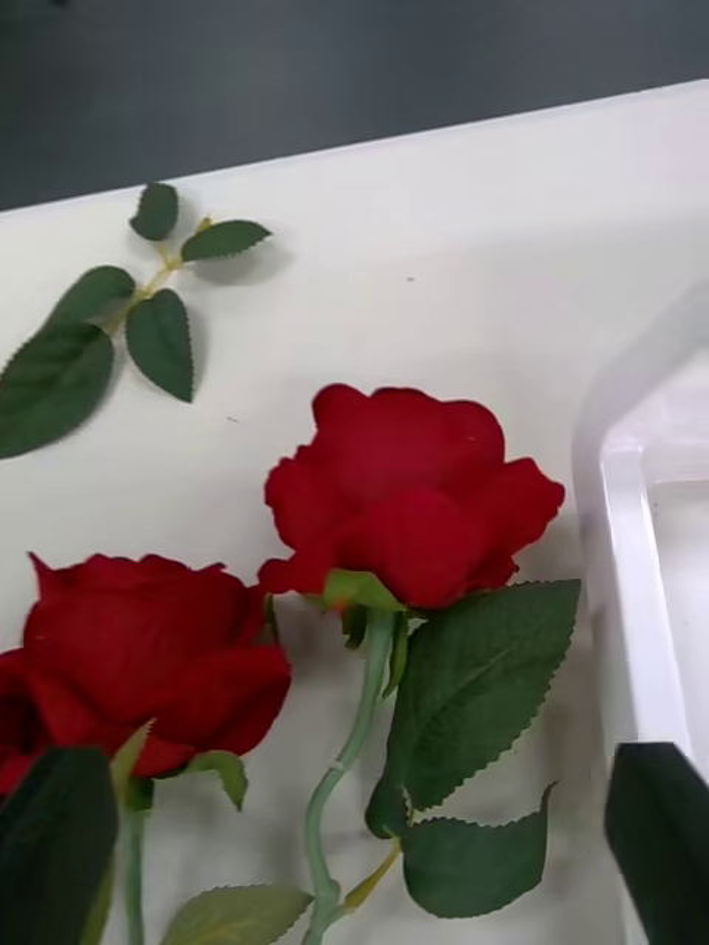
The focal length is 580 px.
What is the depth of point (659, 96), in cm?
26.0
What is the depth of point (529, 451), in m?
0.21
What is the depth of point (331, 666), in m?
0.20
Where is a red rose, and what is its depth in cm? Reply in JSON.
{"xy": [432, 504], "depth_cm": 14.7}
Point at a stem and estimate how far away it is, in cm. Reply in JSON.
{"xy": [380, 628], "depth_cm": 17.1}
